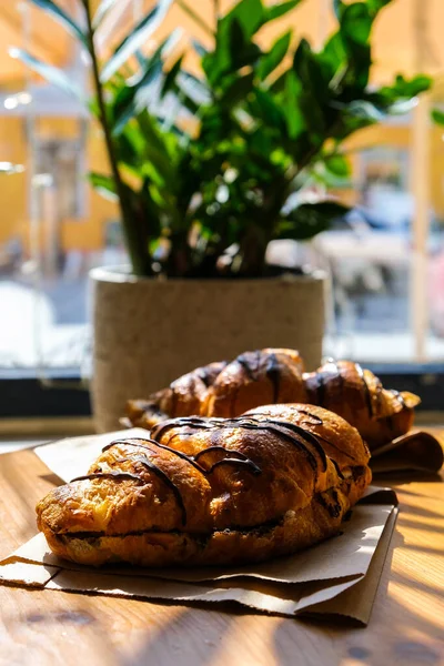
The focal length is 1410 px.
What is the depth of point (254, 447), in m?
0.68
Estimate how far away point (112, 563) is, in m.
0.67
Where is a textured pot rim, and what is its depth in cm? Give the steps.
Location: (129, 278)
Edge pixels: (89, 273), (324, 278)
Size in the image = √((324 - 89)² + (278 - 273)²) = 235 px
Real size ≈ 17.9 cm
Depth = focal length × real size / size in the image = 1410 × 17.9 / 235 = 107.4 cm
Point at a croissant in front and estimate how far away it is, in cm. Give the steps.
Location: (213, 492)
Edge pixels: (40, 525), (366, 458)
Size in the image = √((366 - 40)² + (525 - 458)²) = 333 px
Real size ≈ 15.9 cm
Depth = focal length × real size / size in the image = 1410 × 15.9 / 333 = 67.3 cm
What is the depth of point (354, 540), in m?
0.70
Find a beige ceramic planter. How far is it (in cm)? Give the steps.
Location: (191, 329)
Edge pixels: (96, 349), (322, 300)
Size in the image = √((322 - 96)² + (349 - 300)²) = 231 px
Real size ≈ 16.7 cm
Depth = focal length × real size / size in the image = 1410 × 16.7 / 231 = 101.9 cm
